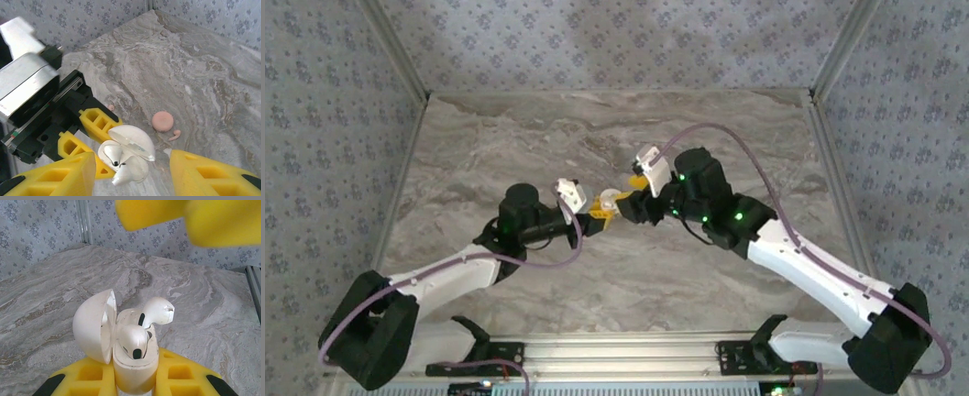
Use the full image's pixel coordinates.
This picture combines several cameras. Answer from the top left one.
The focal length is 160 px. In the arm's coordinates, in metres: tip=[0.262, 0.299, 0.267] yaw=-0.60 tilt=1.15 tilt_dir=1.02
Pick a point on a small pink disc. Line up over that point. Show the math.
Small pink disc: pixel (162, 121)
Going straight down, the gripper lands at: (140, 178)
Error right in the image ≈ 0.042 m
Error up in the image ≈ 0.158 m
Image right, in the arm's axes = (cos(yaw), sin(yaw)) = (cos(-0.60), sin(-0.60)) = (0.825, -0.565)
Image up, in the arm's axes = (-sin(yaw), cos(yaw)) = (0.565, 0.825)
Move = error right * image right + error up * image up = 0.042 * (0.825, -0.565) + 0.158 * (0.565, 0.825) = (0.124, 0.107) m
Target = tip + move = (0.262, 0.299) + (0.124, 0.107) = (0.386, 0.406) m
Length of the move = sqrt(0.124^2 + 0.107^2) = 0.164 m
Lined up to begin with (within 0.02 m)? 0.164 >= 0.02, so no
